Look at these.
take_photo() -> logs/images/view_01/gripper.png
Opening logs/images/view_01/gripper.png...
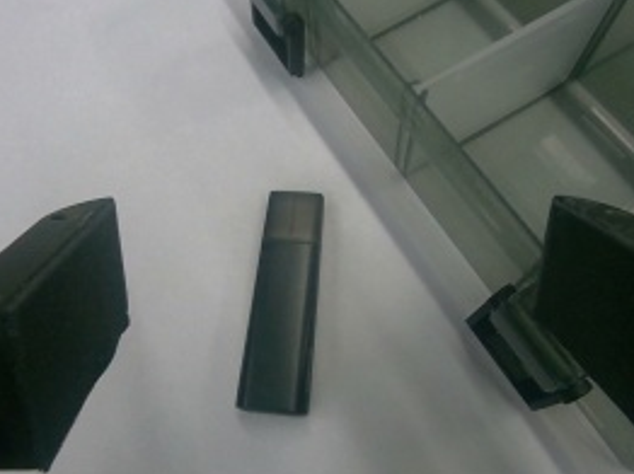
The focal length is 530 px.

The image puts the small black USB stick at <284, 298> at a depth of 14 cm.
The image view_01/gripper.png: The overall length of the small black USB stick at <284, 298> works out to 6 cm.
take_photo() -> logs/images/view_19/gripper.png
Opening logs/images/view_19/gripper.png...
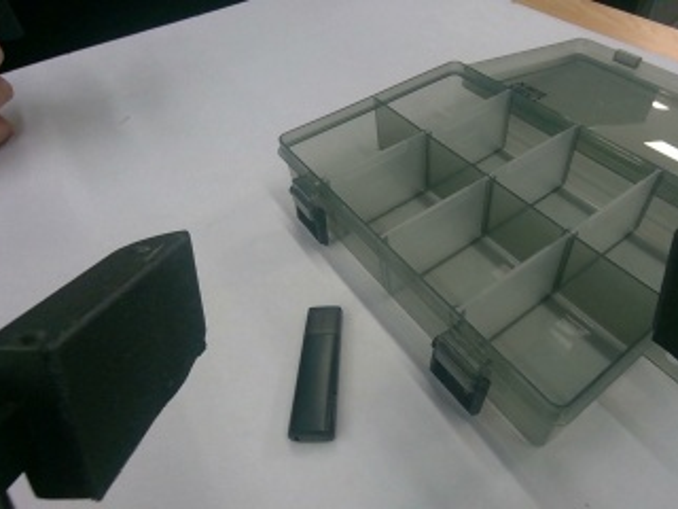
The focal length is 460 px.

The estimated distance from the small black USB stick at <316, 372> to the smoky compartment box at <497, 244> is 11 cm.
